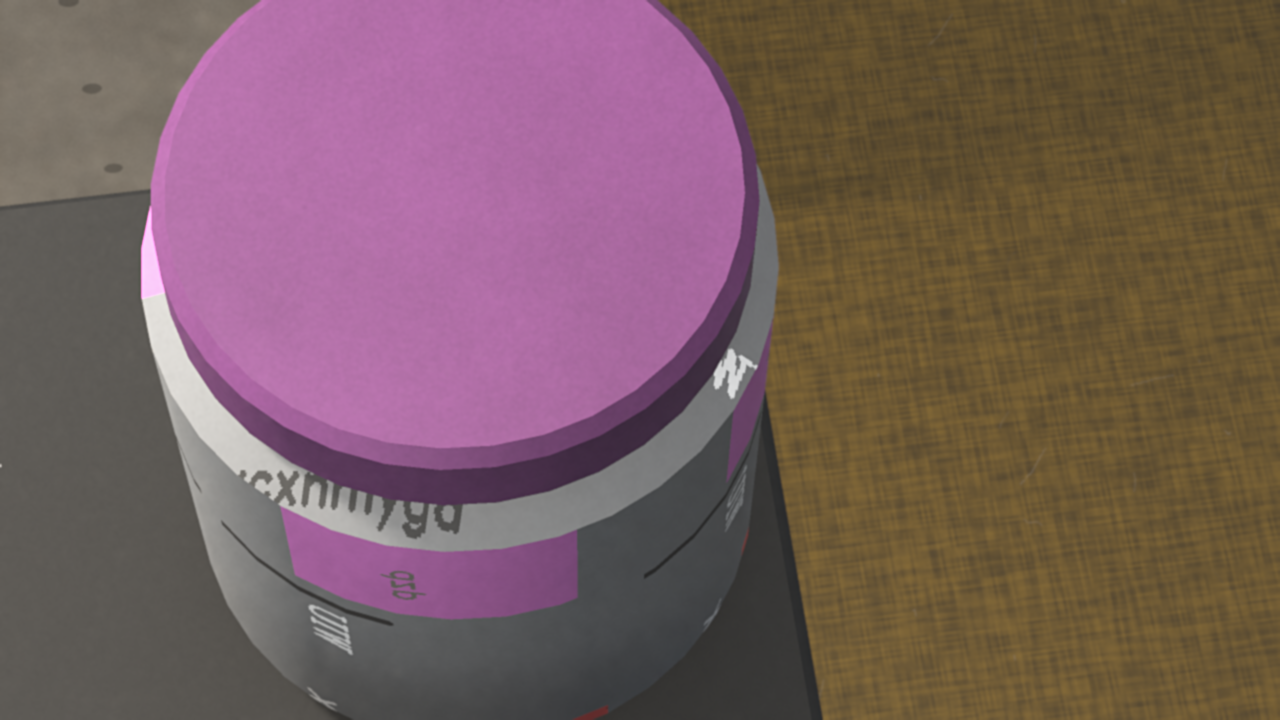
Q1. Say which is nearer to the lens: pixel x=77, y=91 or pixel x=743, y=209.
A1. pixel x=743, y=209

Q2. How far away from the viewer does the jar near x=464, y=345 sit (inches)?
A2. 15.8

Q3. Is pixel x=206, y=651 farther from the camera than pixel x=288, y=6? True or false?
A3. True.

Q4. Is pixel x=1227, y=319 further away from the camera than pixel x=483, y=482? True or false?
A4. True.

